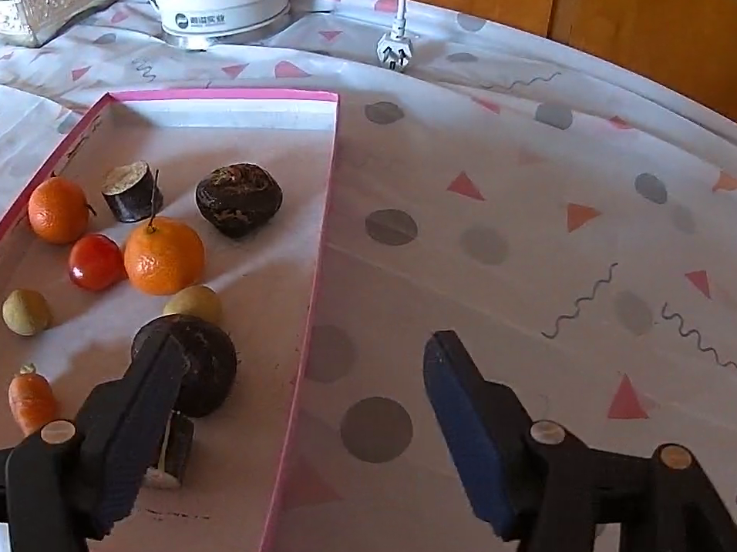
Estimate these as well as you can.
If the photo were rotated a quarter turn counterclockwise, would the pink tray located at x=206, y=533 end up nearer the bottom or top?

bottom

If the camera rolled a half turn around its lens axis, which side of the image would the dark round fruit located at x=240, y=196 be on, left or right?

right

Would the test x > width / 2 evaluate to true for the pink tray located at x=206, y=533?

no

